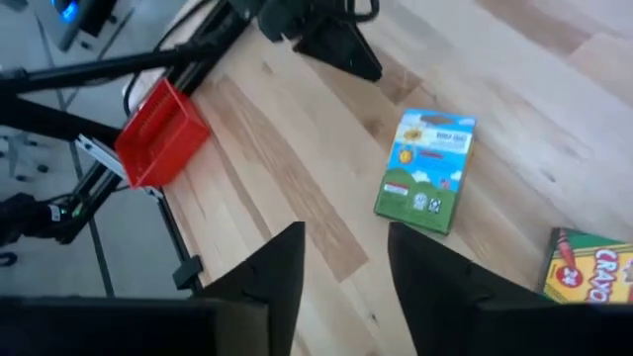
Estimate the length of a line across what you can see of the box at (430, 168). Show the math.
Actual size ≈ 7.2 cm
Opposite edges: (390, 157), (463, 177)
Size in the image = √((463 − 390)² + (177 − 157)²) = 76 px
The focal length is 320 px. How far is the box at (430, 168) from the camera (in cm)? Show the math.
Depth = focal length × actual size ÷ size in the image = 320 × 7.2 ÷ 76 = 30.3 cm
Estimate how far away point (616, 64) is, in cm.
27.6
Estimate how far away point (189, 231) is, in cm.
49.5
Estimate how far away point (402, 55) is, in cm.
37.5
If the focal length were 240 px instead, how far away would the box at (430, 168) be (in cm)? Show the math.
Depth = focal length × actual size ÷ size in the image = 240 × 7.2 ÷ 76 = 22.7 cm
